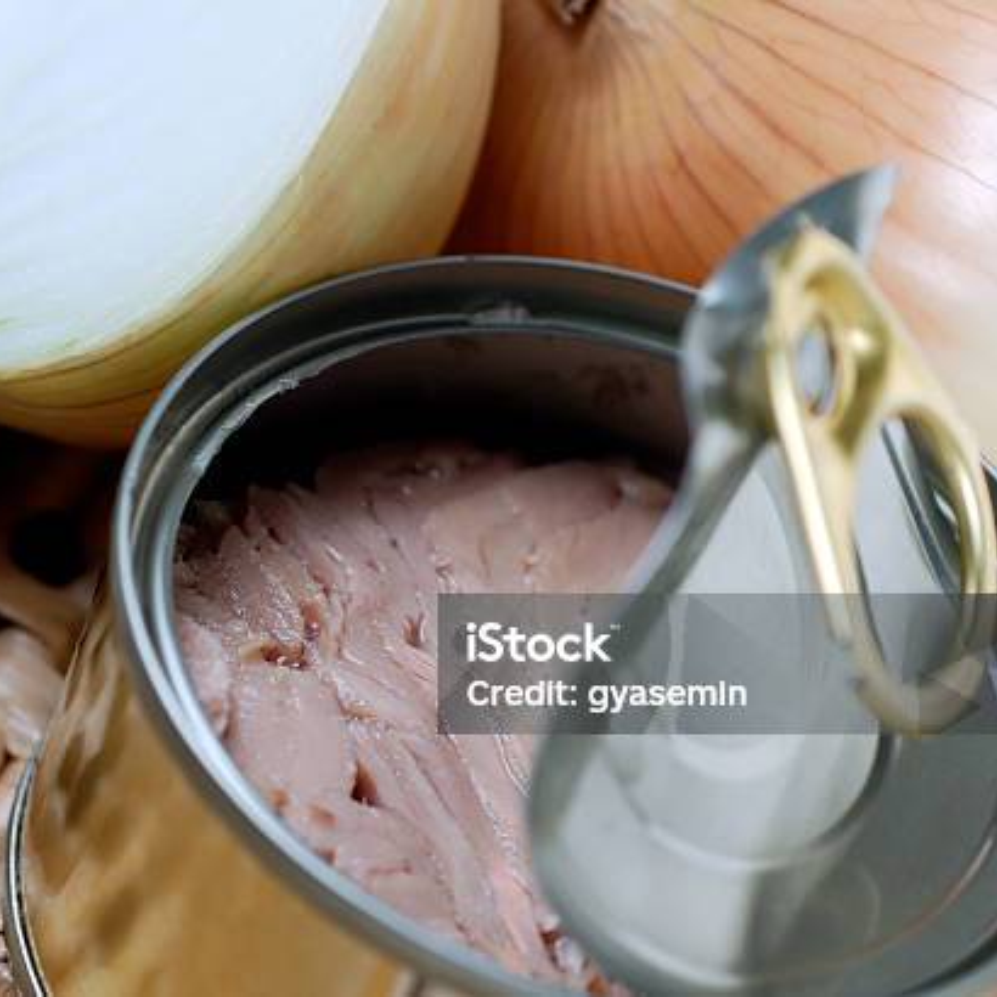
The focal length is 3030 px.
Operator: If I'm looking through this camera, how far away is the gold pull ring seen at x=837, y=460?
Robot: 18.8 cm
